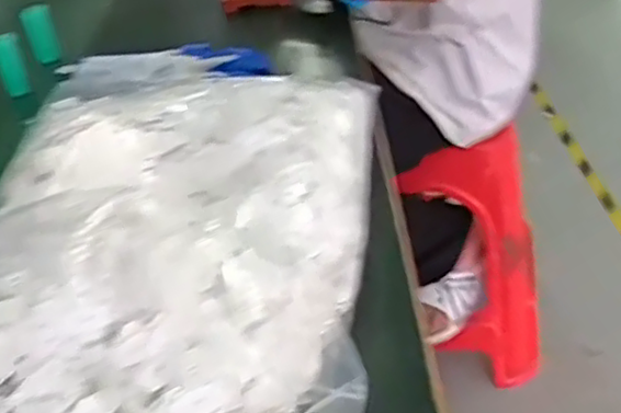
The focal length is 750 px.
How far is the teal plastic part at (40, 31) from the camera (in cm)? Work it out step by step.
Edges: (32, 5), (51, 65)
True span ≈ 8.4 cm
Apparent span = √((51 − 32)² + (65 − 5)²) = 63 px
Distance from the camera = focal length × true span ÷ apparent span = 750 × 8.4 ÷ 63 = 100.0 cm
